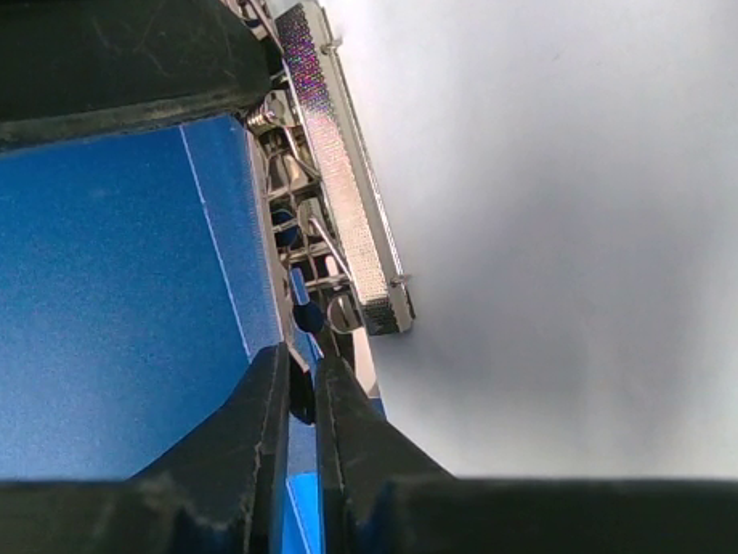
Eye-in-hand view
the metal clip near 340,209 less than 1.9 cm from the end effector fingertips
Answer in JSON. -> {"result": false}
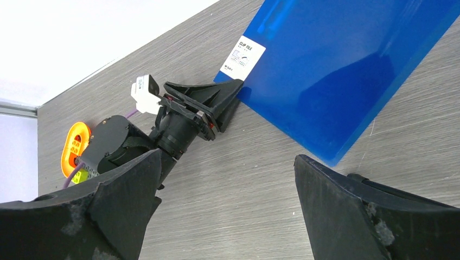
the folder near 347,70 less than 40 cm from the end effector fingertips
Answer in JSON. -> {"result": true}
